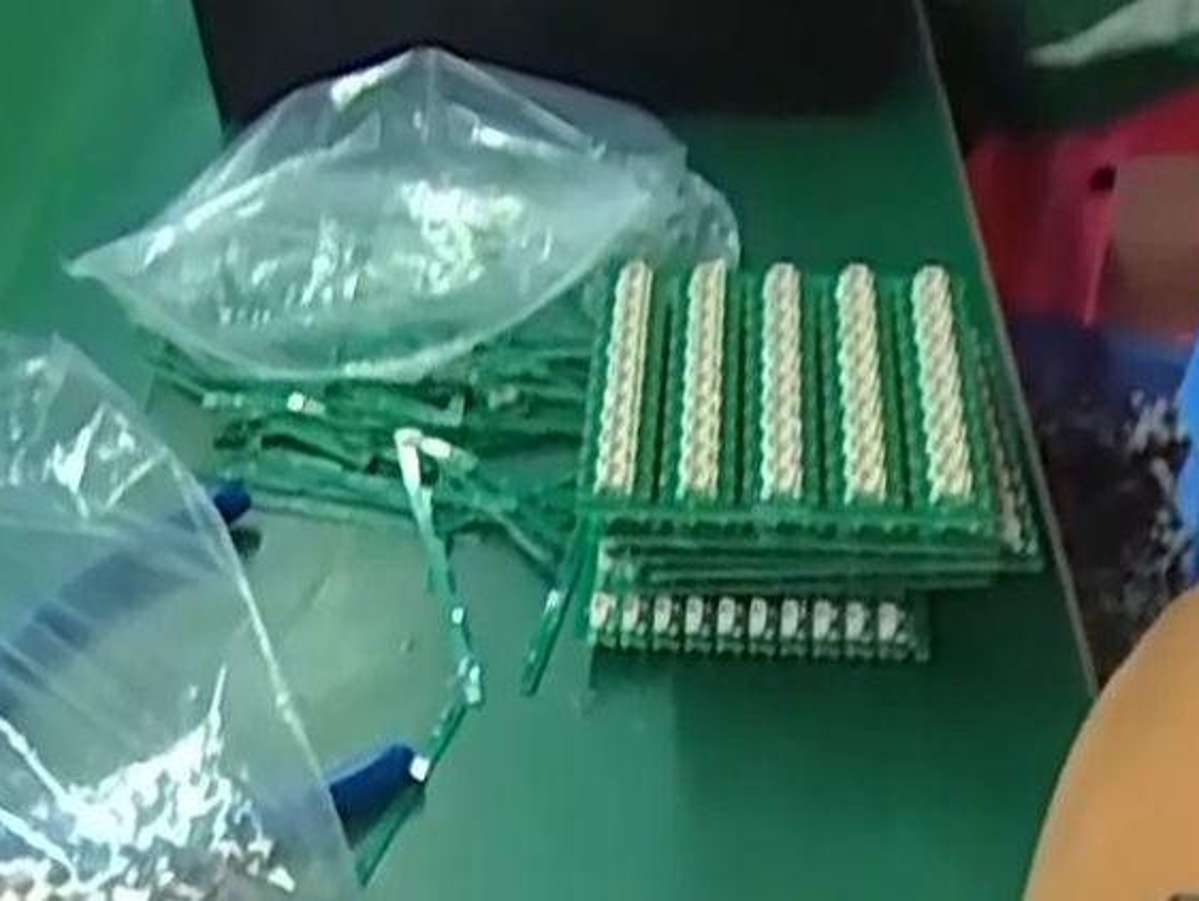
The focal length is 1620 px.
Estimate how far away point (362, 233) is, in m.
0.431
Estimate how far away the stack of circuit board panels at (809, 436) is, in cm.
39.2
